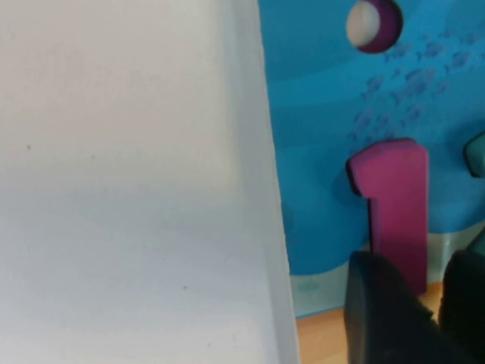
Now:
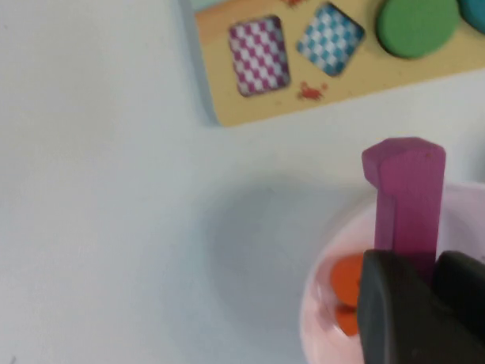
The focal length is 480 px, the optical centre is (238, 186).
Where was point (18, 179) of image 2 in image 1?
out of view
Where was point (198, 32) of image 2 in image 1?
[303, 355]
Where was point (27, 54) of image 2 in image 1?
[6, 356]
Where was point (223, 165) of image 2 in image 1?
out of view
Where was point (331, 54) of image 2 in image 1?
out of view
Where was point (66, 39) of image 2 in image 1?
[74, 338]
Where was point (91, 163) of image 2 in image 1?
out of view
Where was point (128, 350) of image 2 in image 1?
out of view
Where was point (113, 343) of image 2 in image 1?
out of view
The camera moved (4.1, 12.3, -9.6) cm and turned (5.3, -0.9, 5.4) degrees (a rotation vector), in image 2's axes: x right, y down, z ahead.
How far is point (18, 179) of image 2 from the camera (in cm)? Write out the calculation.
In image 1: out of view, so can't triangulate
Depth ~ 23.2 cm
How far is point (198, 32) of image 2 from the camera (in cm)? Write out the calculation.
In image 1: (303, 355)
Lens distortion: small
With the camera's turn undone = (303, 355) rotated by (-5.3, 0.9, -5.4) degrees = (332, 400)
Shift in y = 400 - 32 = 368 px
Pixels from centre = 400 - 186 = 214 px
Depth = (focal length * move down - pixels from centre * move ahead) / shift = (480 * 12.3 - 214 * (-9.6)) / 368 = (5904 - (-2054.4)) / 368 = 7958.4 / 368 = 21.6 cm
